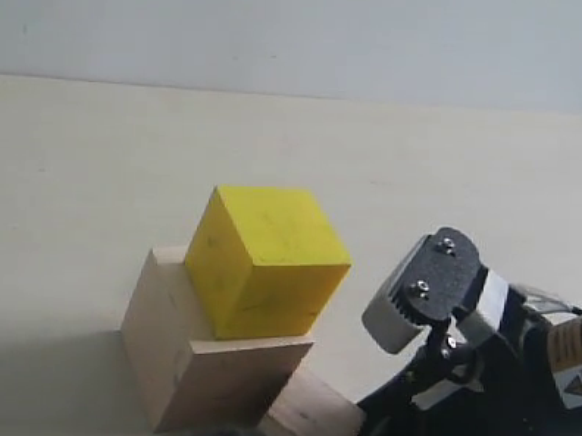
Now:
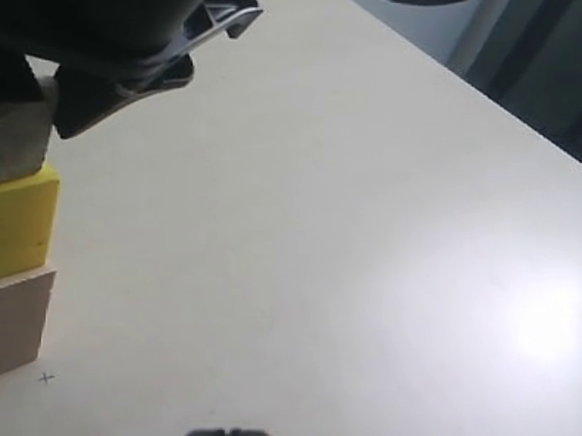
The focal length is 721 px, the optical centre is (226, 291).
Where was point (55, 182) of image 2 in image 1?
[346, 266]
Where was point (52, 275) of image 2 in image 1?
[309, 346]
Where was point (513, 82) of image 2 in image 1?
out of view
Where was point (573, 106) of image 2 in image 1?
out of view
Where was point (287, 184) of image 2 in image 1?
hidden
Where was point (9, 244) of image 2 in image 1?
[288, 310]
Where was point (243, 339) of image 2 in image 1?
out of view
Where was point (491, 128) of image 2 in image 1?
out of view
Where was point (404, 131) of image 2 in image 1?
out of view
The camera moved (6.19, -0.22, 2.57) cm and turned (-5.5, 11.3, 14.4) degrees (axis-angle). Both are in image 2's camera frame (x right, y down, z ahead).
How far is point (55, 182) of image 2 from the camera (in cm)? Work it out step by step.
In image 1: (346, 266)
Lens distortion: small
Corrected for the turn = (346, 266) rotated by (5.5, -11.3, -14.4) degrees = (186, 186)
Parallax in x = 186 - 55 = 131 px
Pixels from centre = 186 - 226 = -40 px
Depth = (focal length * move right - pixels from centre * move ahead) / parallax = (721 * 6.19 - (-40) * 2.57) / 131 = (4462.99 - (-102.8)) / 131 = 4565.79 / 131 = 34.9 cm
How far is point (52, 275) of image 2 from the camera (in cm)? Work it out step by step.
In image 1: (309, 346)
Lens distortion: small
Corrected for the turn = (309, 346) rotated by (5.5, -11.3, -14.4) degrees = (170, 273)
Parallax in x = 170 - 52 = 118 px
Pixels from centre = 170 - 226 = -56 px
Depth = (focal length * move right - pixels from centre * move ahead) / parallax = (721 * 6.19 - (-56) * 2.57) / 118 = (4462.99 - (-143.92)) / 118 = 4606.91 / 118 = 39.0 cm
